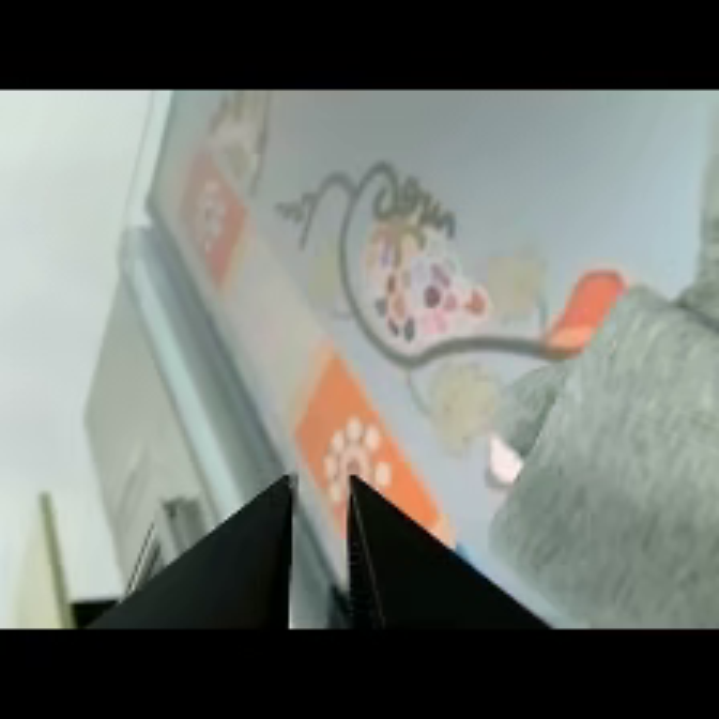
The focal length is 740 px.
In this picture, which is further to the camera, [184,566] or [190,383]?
[190,383]

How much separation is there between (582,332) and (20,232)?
0.710m

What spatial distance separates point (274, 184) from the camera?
1.780 ft

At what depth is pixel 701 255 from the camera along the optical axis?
24.7 cm

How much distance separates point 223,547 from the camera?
14.9cm

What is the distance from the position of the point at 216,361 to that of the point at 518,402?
1.163 ft

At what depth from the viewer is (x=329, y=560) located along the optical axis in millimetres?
460

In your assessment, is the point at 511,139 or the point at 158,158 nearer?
the point at 511,139

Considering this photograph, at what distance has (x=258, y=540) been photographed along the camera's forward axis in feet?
0.505

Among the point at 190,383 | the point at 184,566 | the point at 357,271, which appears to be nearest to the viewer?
the point at 184,566

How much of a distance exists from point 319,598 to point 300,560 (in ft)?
0.116

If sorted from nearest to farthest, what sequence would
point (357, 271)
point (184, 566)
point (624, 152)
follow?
point (184, 566) → point (624, 152) → point (357, 271)

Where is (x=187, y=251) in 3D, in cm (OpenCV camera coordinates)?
(-12.0, -14.3, 71.3)

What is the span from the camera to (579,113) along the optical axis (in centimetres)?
29.5

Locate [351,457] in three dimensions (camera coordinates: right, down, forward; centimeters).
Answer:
(2.4, 3.5, 44.0)

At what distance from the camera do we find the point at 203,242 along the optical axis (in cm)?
67.2

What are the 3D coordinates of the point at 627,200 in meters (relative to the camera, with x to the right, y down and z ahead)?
(0.117, -0.074, 0.273)

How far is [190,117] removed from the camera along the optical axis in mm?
707

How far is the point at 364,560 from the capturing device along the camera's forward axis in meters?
0.175

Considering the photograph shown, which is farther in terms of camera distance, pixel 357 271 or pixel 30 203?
pixel 30 203

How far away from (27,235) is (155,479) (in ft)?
1.110

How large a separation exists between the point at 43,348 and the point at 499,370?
73.5 centimetres

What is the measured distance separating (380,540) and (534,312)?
182 mm
